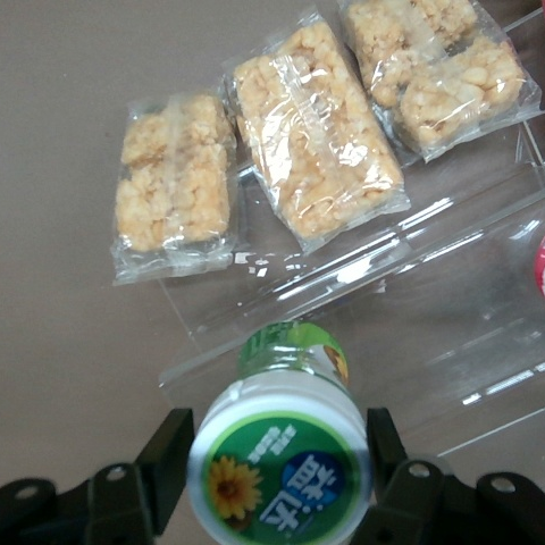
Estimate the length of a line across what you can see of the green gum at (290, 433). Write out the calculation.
Real size ≈ 4.9 cm
Edges: (196, 433), (366, 433)
Size in the image = 366 − 196 = 170 px
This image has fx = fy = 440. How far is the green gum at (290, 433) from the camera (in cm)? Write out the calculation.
Distance from the camera = focal length × real size / size in the image = 440 × 4.9 / 170 = 12.7 cm
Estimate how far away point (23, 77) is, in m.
0.275
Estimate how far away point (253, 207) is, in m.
0.279
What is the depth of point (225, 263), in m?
0.232
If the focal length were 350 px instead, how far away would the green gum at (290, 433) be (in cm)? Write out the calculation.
Distance from the camera = focal length × real size / size in the image = 350 × 4.9 / 170 = 10.1 cm
